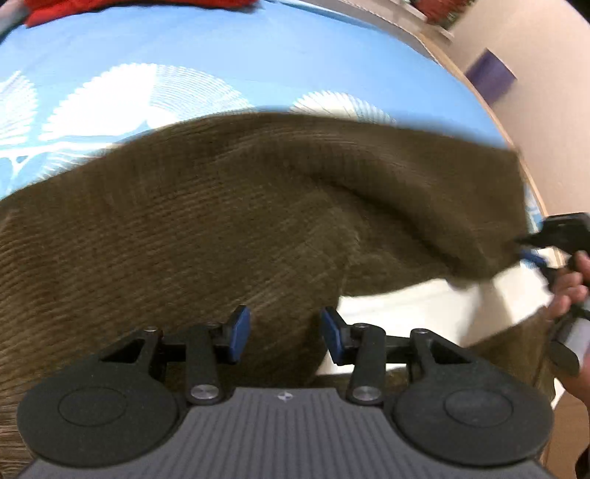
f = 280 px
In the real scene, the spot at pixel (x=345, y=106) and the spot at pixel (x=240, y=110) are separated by 180 mm, point to point.
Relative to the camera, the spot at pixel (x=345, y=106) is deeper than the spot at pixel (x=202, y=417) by 344 mm.
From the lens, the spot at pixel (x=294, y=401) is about 58 mm away.
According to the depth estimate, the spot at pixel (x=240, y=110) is 313 mm from the camera.
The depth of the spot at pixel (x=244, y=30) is 415 mm.
